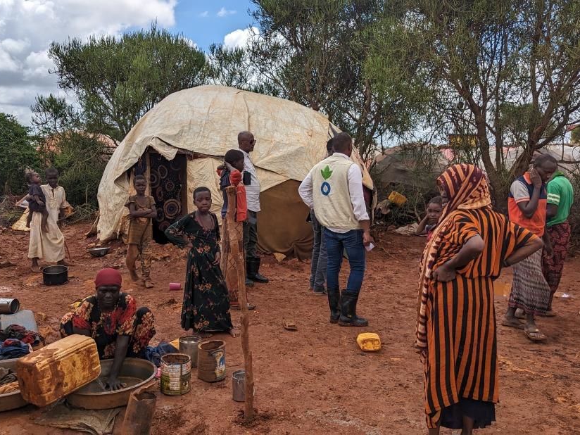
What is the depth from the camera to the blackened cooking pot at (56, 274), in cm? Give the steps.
Edge pixels: (42, 275), (68, 275)
Actual size across the view ~ 34.2 cm
Size in pixels = 68 - 42 = 26 px
Focal length ~ 520 px
Depth = focal length * actual size / size in pixels = 520 * 34.2 / 26 = 684.0 cm
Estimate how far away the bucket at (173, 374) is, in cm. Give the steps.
Edge pixels: (175, 352), (175, 395)
Actual size across the view ~ 29.6 cm
Size in pixels = 395 - 352 = 43 px
Depth = focal length * actual size / size in pixels = 520 * 29.6 / 43 = 358.0 cm
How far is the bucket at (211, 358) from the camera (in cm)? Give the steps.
Edge pixels: (211, 340), (211, 382)
Actual size across the view ~ 31.6 cm
Size in pixels = 382 - 340 = 42 px
Depth = focal length * actual size / size in pixels = 520 * 31.6 / 42 = 391.2 cm
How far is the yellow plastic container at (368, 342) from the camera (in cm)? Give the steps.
Edge pixels: (356, 342), (381, 342)
Actual size across the view ~ 21.7 cm
Size in pixels = 381 - 356 = 25 px
Depth = focal length * actual size / size in pixels = 520 * 21.7 / 25 = 451.4 cm
